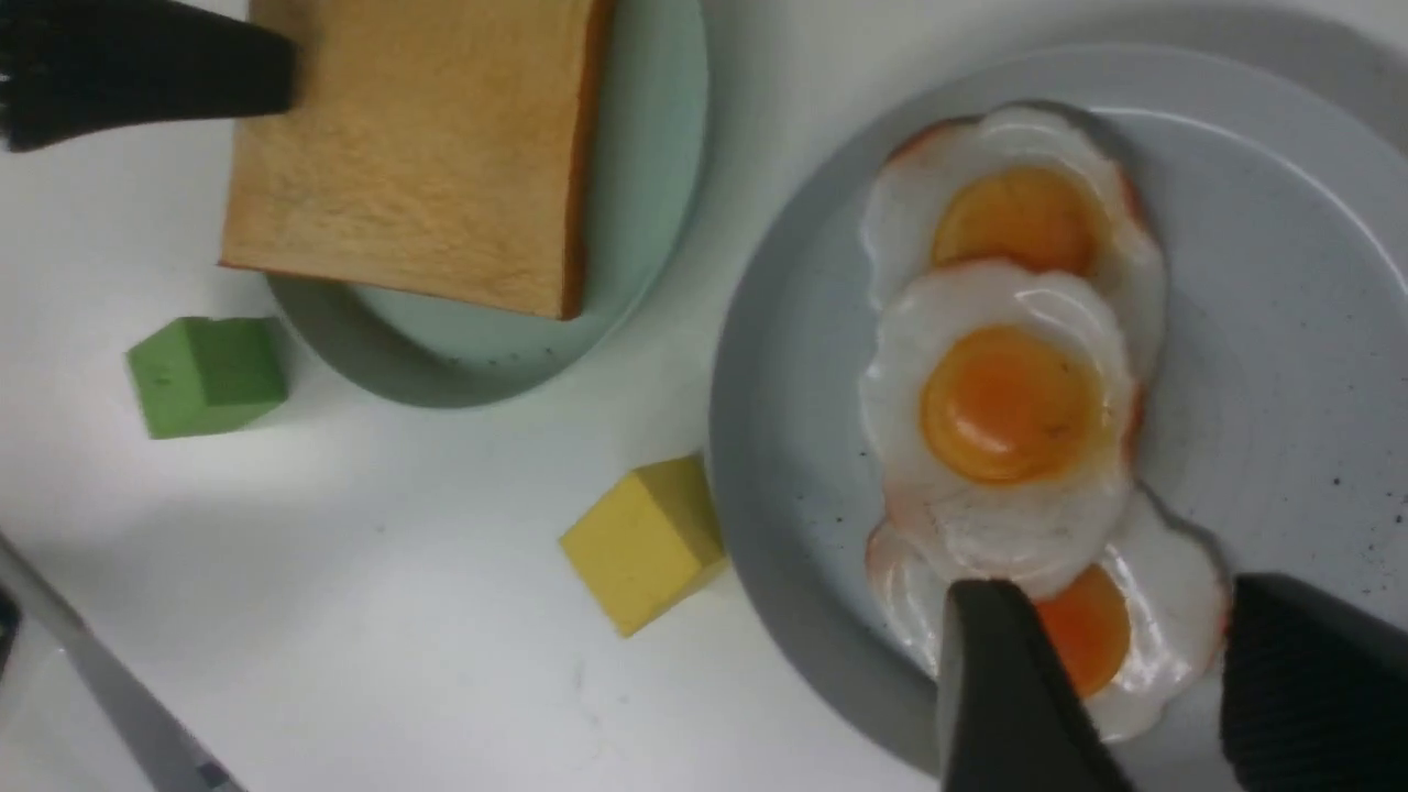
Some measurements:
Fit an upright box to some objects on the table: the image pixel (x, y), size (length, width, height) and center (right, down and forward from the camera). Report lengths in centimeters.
- yellow cube: [652, 540]; [3.9, 3.6, 3.6]; [-1.1, 4.2, 29.3] cm

